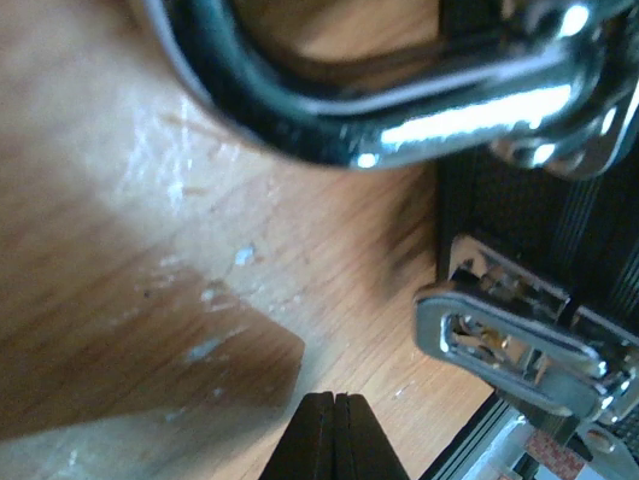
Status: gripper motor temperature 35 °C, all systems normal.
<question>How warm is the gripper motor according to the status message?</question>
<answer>35 °C</answer>
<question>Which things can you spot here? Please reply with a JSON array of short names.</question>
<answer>["wooden surface", "curved shiny metal bar", "metal latch-like fitting", "black textured object", "dark gripper tip"]</answer>
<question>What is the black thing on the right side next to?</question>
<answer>The wooden surface and the metal fittings</answer>
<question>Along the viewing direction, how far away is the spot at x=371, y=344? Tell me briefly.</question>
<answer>Roughly 0.107 m from the viewpoint.</answer>
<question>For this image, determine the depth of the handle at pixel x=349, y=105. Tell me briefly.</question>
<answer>Roughly 0.043 m from the viewpoint.</answer>
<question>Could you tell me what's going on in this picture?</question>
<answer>This is a close-up of a light wooden surface with scuffs and pale marks on it. A shiny curved metal bar reaches in from the top, and a metal latch-like fitting sits at the right beside something black. The dark pointed tip of a gripper shows at the bottom edge.</answer>
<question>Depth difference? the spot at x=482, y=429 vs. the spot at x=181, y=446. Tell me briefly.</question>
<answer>Approximately 0.213 m.</answer>
